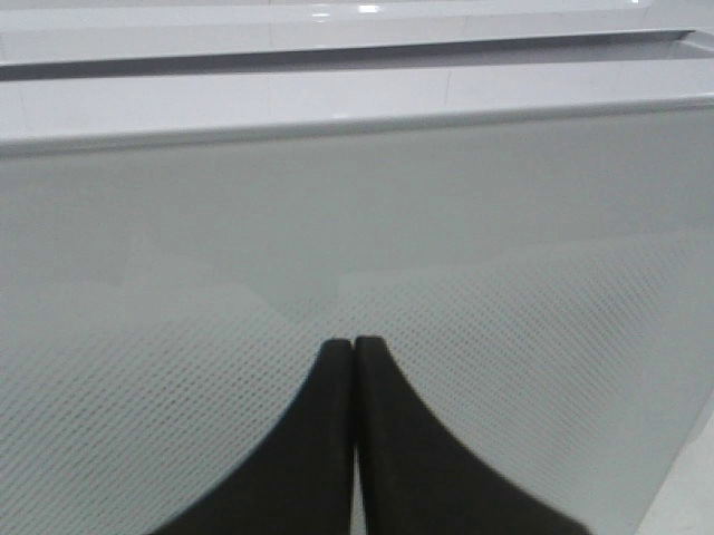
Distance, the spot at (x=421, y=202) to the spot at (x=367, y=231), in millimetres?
16 millimetres
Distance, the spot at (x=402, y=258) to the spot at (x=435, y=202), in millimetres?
17 millimetres
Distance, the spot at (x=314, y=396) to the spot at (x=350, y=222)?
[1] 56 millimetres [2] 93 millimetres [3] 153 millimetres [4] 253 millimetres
1
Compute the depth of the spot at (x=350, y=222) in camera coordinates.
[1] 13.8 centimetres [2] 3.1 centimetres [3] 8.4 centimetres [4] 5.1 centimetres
1
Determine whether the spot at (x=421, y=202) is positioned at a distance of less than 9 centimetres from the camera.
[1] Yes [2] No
2
